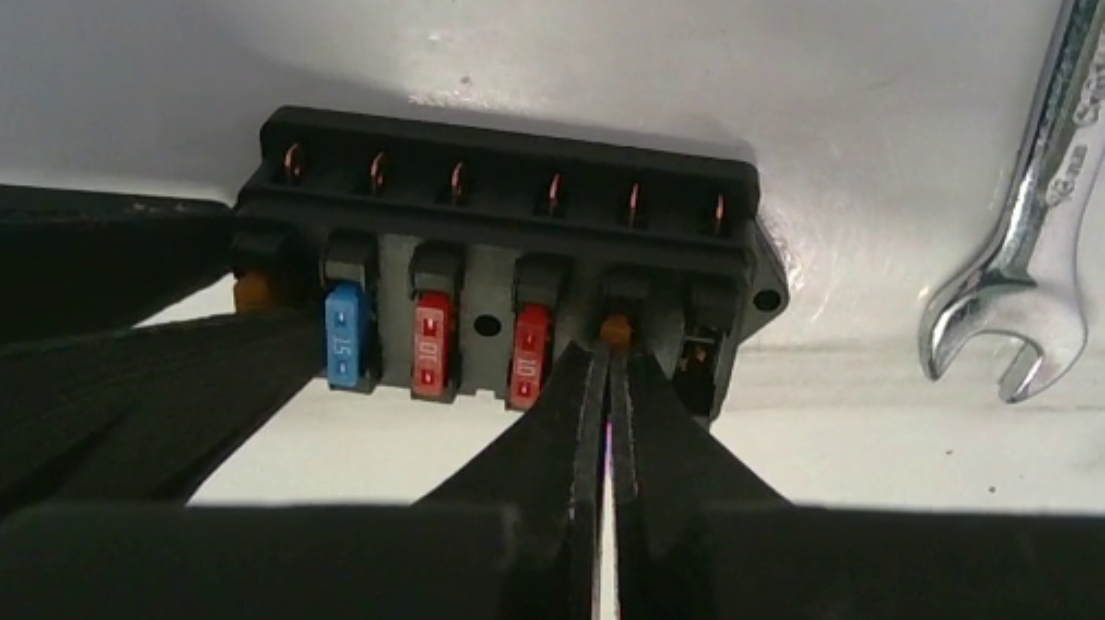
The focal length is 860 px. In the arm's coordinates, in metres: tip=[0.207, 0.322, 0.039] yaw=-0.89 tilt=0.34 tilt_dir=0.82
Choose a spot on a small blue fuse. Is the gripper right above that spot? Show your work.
Small blue fuse: at (348, 315)
Spot straight below the gripper: (595, 332)
Gap right in the picture ≈ -0.043 m
Gap up in the picture ≈ 0.006 m
Picture right, in the arm's axes = (cos(yaw), sin(yaw)) = (cos(-0.89), sin(-0.89)) = (0.629, -0.777)
Picture up, in the arm's axes = (-sin(yaw), cos(yaw)) = (0.777, 0.629)
Move = gap right × picture right + gap up × picture up = -0.043 × (0.629, -0.777) + 0.006 × (0.777, 0.629) = (-0.022, 0.037) m
Target = tip + move = (0.207, 0.322) + (-0.022, 0.037) = (0.185, 0.359) m
Distance to move = √((-0.022)² + 0.037²) = 0.043 m
Lined up (within 0.02 m)? 0.043 ≥ 0.02, so no
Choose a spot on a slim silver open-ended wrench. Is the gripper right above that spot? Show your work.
Slim silver open-ended wrench: at (1018, 289)
Spot straight below the gripper: (595, 332)
Gap right in the picture ≈ 0.085 m
Gap up in the picture ≈ -0.005 m, ignoring height (the point only appears above the landing spot because of the viewpoint)
Picture right, in the arm's axes = (cos(yaw), sin(yaw)) = (cos(-0.89), sin(-0.89)) = (0.629, -0.777)
Picture up, in the arm's axes = (-sin(yaw), cos(yaw)) = (0.777, 0.629)
Move = gap right × picture right + gap up × picture up = 0.085 × (0.629, -0.777) + (-0.005) × (0.777, 0.629) = (0.050, -0.069) m
Target = tip + move = (0.207, 0.322) + (0.050, -0.069) = (0.257, 0.253) m
Distance to move = √(0.050² + (-0.069)²) = 0.085 m
Lined up (within 0.02 m)? 0.085 ≥ 0.02, so no
